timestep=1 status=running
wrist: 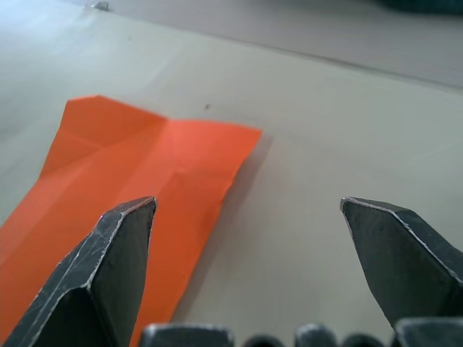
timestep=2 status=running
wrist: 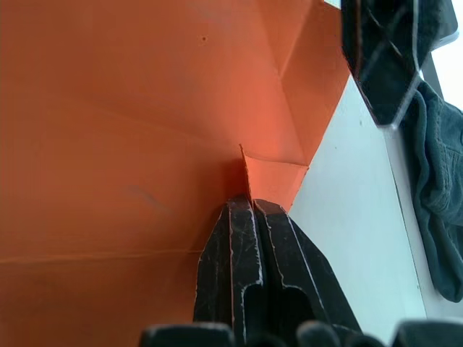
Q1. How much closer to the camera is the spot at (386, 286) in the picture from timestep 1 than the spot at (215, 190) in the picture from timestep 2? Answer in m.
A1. 0.025 meters

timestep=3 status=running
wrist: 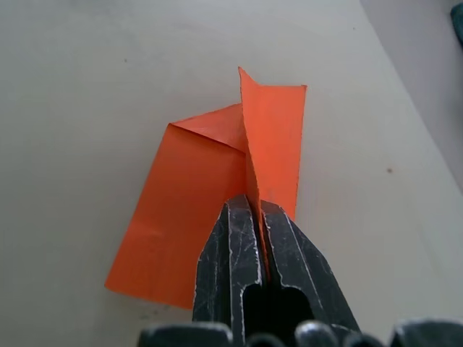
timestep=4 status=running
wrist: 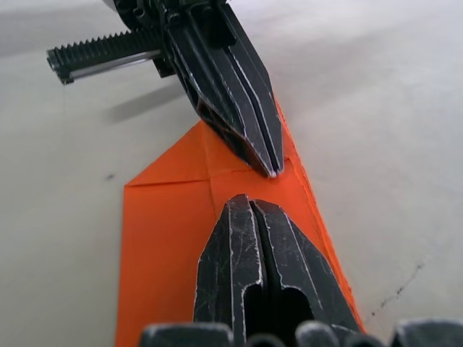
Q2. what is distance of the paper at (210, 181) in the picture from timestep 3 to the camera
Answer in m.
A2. about 0.114 meters

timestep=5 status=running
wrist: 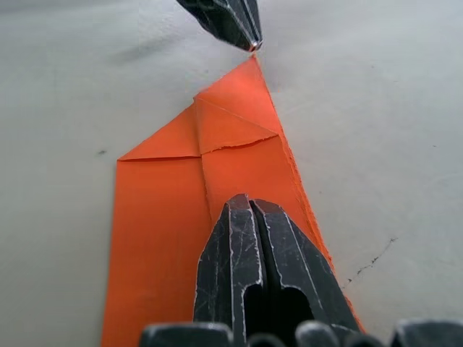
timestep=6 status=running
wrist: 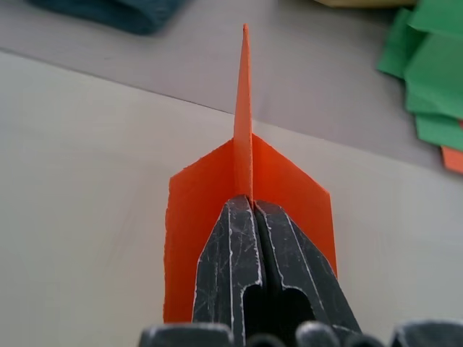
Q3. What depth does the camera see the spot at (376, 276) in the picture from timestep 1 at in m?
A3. about 0.082 meters

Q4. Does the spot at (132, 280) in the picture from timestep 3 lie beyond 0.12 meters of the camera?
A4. no

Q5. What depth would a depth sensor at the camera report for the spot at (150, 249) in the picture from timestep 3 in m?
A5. about 0.097 meters

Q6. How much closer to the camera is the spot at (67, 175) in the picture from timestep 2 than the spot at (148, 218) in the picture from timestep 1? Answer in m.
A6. 0.021 meters

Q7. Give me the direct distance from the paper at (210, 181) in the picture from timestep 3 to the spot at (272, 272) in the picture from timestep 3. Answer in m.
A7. about 0.057 meters

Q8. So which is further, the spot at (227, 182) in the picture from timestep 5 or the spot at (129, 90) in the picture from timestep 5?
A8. the spot at (129, 90) in the picture from timestep 5

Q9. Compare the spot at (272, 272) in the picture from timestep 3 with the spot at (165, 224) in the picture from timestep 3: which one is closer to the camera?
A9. the spot at (272, 272) in the picture from timestep 3

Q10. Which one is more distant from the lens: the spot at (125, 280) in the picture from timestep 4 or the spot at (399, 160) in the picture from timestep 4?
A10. the spot at (399, 160) in the picture from timestep 4

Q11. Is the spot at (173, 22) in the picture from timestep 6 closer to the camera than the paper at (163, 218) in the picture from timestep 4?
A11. no

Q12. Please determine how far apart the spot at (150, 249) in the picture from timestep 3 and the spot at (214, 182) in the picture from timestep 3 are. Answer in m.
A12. about 0.035 meters

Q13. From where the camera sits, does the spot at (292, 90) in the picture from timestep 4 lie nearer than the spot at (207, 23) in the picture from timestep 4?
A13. no

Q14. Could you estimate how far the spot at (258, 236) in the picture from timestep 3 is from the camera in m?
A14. about 0.071 meters

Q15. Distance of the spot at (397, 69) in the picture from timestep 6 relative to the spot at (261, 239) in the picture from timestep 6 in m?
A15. about 0.315 meters

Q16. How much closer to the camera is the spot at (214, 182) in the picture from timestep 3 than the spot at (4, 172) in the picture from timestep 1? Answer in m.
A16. 0.106 meters

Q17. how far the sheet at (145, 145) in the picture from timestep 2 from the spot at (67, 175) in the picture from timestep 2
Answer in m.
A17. about 0.024 meters

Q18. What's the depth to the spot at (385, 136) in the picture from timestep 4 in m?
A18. about 0.131 meters

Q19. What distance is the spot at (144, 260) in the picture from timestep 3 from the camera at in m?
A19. about 0.095 meters

